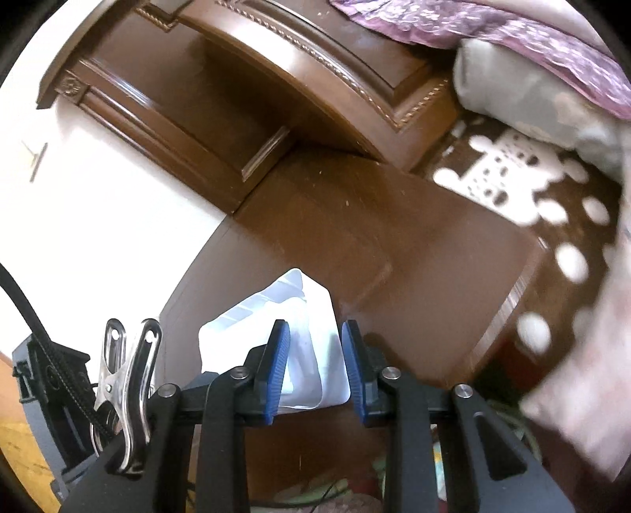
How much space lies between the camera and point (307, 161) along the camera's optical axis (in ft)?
0.97

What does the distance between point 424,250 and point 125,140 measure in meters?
0.40

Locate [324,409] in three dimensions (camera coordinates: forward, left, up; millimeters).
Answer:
(125, -6, -85)

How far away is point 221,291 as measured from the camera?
285 mm

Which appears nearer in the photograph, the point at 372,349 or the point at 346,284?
the point at 372,349

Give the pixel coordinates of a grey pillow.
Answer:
[532,99]

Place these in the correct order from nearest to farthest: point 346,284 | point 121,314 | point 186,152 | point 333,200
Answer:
point 346,284, point 333,200, point 186,152, point 121,314

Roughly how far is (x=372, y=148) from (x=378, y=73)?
0.09 m

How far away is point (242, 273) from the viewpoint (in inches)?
10.51

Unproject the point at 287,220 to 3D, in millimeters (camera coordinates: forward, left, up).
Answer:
(255, 29, 48)

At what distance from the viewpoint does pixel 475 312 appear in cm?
9.7

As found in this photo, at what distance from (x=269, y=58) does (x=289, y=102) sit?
0.07m

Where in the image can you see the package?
(312, 355)

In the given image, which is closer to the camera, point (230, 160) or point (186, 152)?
point (186, 152)

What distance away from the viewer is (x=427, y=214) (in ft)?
0.46

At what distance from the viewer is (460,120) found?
207 mm

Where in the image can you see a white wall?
[79, 197]

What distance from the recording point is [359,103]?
19.6 cm

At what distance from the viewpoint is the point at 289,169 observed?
12.73 inches

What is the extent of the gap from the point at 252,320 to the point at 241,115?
0.31m
